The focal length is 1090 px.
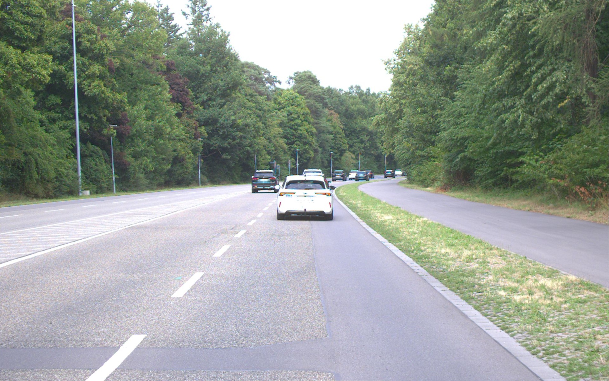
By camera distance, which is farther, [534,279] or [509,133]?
[509,133]

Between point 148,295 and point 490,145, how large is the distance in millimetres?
38654

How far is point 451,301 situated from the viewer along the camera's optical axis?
1310 cm

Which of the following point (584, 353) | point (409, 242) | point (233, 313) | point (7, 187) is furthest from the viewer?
point (7, 187)

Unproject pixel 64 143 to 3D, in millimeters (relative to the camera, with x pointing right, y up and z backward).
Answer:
(-16521, 2975, -75419)

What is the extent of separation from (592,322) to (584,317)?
15.5 inches

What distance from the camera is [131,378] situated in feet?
26.7

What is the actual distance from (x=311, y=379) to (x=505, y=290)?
6375 mm

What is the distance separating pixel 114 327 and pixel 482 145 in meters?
40.7

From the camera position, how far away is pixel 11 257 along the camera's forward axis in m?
19.1

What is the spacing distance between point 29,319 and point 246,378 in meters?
4.00

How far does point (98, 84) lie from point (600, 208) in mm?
52630

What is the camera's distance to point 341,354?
927 cm

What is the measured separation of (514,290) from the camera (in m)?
13.7

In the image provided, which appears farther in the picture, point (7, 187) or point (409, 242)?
point (7, 187)

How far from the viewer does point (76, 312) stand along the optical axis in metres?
11.7

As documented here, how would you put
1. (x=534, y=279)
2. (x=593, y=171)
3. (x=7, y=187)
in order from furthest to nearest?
(x=7, y=187) > (x=593, y=171) > (x=534, y=279)

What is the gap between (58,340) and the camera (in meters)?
9.80

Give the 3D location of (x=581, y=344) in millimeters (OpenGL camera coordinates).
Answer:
(2472, -1390, -9644)

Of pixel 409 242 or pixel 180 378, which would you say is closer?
pixel 180 378

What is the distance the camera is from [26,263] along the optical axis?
17.8m

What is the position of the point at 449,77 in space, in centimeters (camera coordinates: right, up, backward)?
(1061, 778, -7820)

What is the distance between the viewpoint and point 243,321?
36.3 ft
